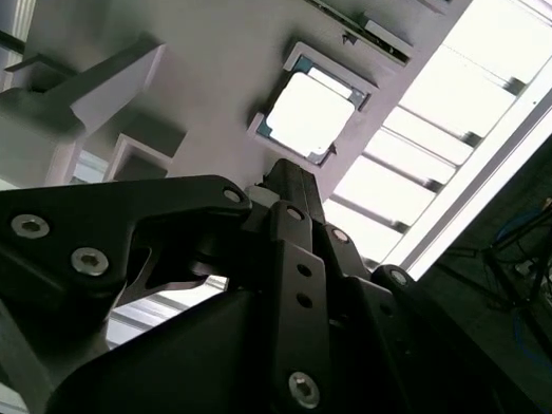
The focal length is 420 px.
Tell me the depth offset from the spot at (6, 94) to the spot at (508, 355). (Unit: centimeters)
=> about 145.7 cm
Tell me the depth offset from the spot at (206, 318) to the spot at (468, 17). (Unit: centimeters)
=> about 16.9 cm
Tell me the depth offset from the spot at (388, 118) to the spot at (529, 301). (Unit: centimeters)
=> about 72.9 cm
